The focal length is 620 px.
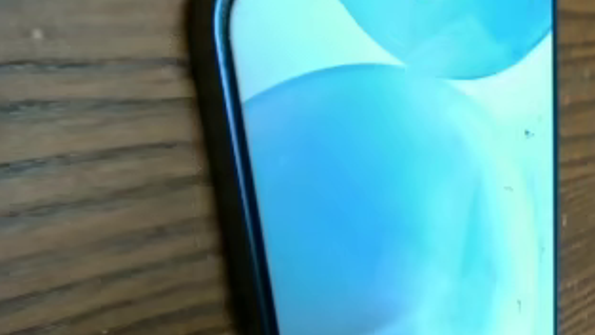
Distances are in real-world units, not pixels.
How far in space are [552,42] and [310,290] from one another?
7.4 centimetres

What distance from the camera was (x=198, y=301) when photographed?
0.314ft

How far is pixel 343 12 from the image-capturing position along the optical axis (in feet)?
0.308

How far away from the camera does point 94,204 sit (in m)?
0.085

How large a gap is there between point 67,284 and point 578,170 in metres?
0.122

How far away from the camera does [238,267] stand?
96 millimetres

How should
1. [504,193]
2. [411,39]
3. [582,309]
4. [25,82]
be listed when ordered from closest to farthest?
[25,82] < [411,39] < [504,193] < [582,309]

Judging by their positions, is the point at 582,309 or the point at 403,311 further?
the point at 582,309

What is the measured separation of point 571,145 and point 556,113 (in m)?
0.021

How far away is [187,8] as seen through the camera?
0.290 feet

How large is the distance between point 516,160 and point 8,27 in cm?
9.2

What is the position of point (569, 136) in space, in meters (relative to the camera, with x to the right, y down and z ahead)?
(0.067, -0.008, 0.146)

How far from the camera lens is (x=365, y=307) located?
10.4 cm

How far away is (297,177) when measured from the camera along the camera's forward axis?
93 mm

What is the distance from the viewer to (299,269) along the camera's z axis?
96mm

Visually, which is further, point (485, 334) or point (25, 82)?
point (485, 334)

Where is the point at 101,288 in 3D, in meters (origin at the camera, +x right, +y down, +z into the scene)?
(-0.026, 0.017, 0.087)

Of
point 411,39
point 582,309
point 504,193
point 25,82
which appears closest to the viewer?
point 25,82

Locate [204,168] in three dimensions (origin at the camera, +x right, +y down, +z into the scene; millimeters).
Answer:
(-13, 0, 93)

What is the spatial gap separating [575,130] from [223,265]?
9.8 centimetres

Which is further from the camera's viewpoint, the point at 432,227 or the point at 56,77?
the point at 432,227

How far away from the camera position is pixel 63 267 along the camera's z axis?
8.4 cm

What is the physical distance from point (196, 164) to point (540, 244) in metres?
0.082
